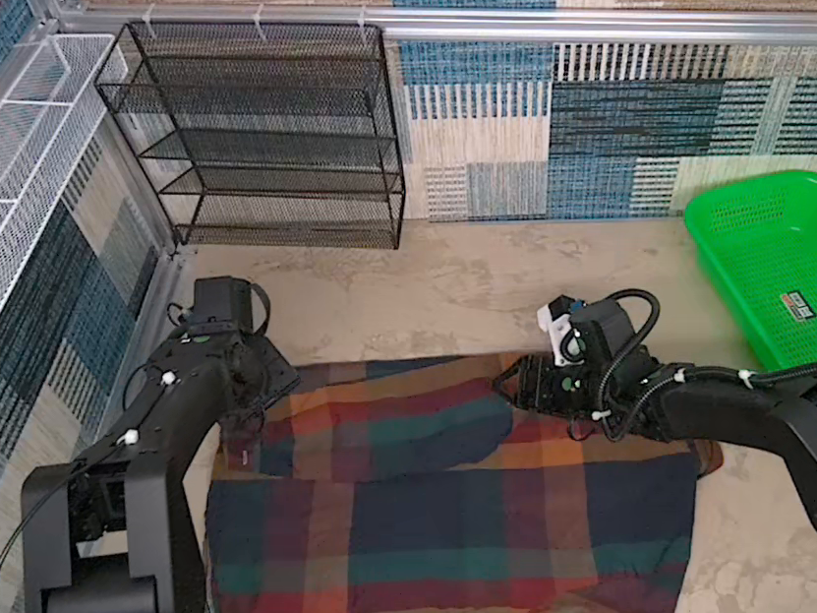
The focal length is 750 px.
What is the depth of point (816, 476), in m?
0.537
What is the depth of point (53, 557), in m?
0.466
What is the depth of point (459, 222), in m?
1.273
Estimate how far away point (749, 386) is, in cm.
63.8
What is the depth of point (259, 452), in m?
0.951
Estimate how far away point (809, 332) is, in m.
1.091
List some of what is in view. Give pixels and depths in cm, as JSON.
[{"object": "black wire mesh shelf", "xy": [245, 133], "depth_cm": 112.8}]
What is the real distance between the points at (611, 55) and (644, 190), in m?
0.263
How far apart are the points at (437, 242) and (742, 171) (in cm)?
51.0
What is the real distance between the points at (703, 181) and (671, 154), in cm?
8.3
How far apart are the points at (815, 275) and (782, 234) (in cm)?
8.9
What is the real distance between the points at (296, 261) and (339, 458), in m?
0.379
